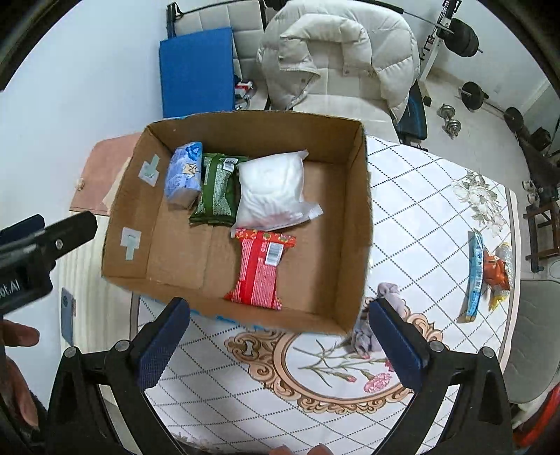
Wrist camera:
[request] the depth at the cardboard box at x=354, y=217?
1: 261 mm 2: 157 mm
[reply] 1
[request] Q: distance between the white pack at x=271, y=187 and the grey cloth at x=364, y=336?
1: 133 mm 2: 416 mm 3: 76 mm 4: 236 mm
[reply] 4
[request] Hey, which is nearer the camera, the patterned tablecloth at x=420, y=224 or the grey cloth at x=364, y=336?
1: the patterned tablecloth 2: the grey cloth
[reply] 2
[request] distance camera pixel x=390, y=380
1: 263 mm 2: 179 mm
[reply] 1
